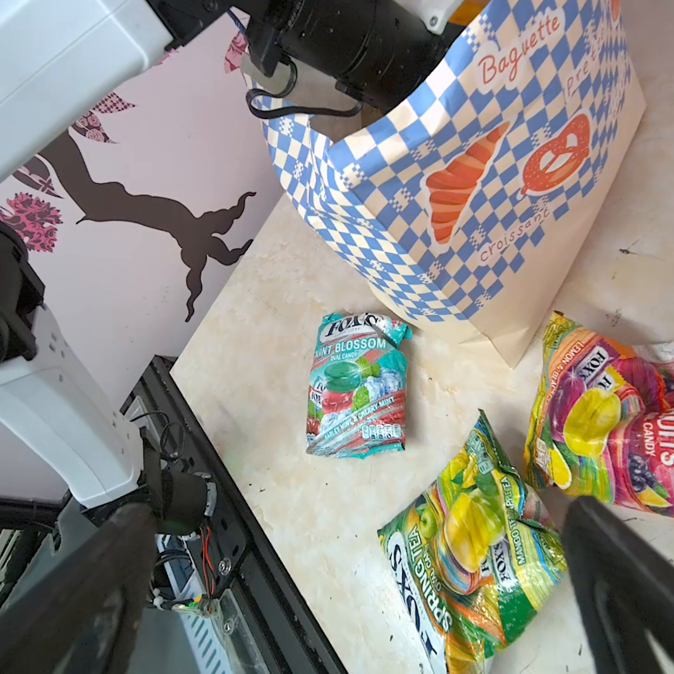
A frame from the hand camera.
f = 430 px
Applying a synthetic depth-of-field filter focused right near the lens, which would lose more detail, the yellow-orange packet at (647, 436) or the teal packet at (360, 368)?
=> the teal packet
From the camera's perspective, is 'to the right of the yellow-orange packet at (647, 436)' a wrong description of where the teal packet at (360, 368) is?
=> yes
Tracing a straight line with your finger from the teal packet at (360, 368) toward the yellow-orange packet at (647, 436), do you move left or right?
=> right
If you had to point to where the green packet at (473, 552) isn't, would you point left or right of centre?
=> left
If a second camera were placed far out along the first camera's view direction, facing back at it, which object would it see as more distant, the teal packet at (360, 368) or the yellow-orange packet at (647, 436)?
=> the yellow-orange packet
